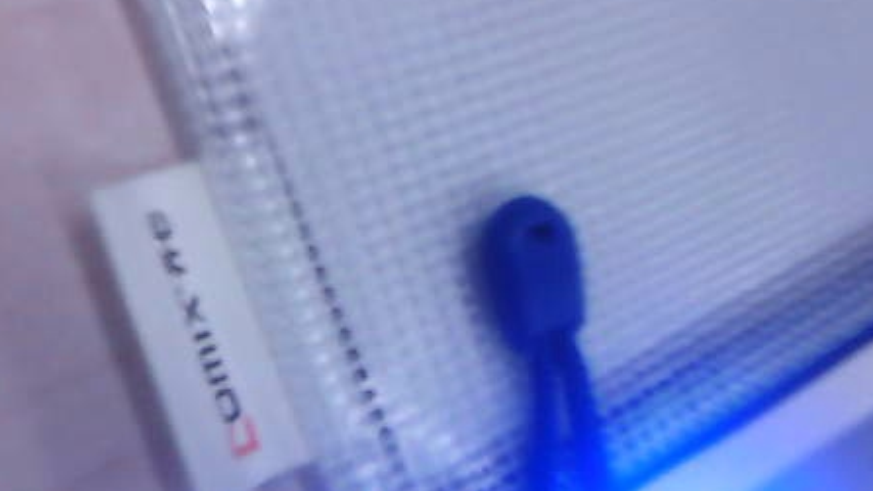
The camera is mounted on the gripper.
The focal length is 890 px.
For the white label to end up at the fine woven-looking grid, does it shift right or left? Right.
Direction in the image for moving the white label to the fine woven-looking grid? Answer up or down. Up.
Is the white label wider than what fits between fingers that open to 30 mm? Write 1 for yes and 0 for no. 0
